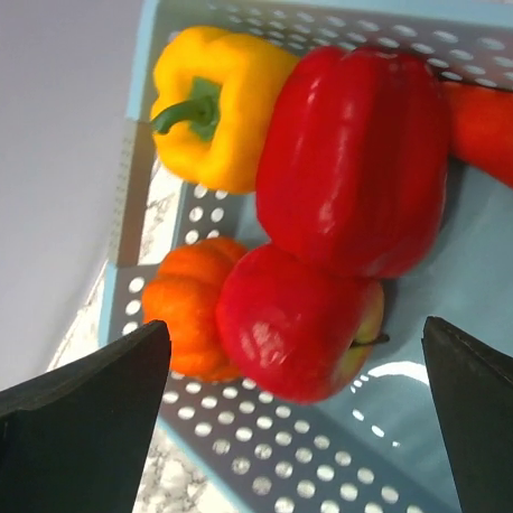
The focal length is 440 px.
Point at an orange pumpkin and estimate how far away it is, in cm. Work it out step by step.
Location: (179, 297)
Endpoints: (188, 375), (195, 244)
Size in pixels = √((195 - 188)² + (375 - 244)²) = 131 px
Real size ≈ 7.0 cm
Depth = focal length × real size / size in pixels = 440 × 7.0 / 131 = 23.5 cm
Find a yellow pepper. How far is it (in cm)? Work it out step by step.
Location: (218, 78)
Endpoints: (186, 179), (236, 34)
Size in pixels = √((236 - 186)² + (179 - 34)²) = 153 px
Real size ≈ 6.7 cm
Depth = focal length × real size / size in pixels = 440 × 6.7 / 153 = 19.3 cm
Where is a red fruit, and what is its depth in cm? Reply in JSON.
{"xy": [291, 318], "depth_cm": 18.2}
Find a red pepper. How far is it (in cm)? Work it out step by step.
Location: (353, 168)
Endpoints: (343, 275), (362, 48)
Size in pixels = √((362 - 343)² + (275 - 48)²) = 228 px
Real size ≈ 8.5 cm
Depth = focal length × real size / size in pixels = 440 × 8.5 / 228 = 16.4 cm
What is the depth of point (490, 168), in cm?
17.5
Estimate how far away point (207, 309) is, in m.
0.222
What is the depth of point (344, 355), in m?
0.196
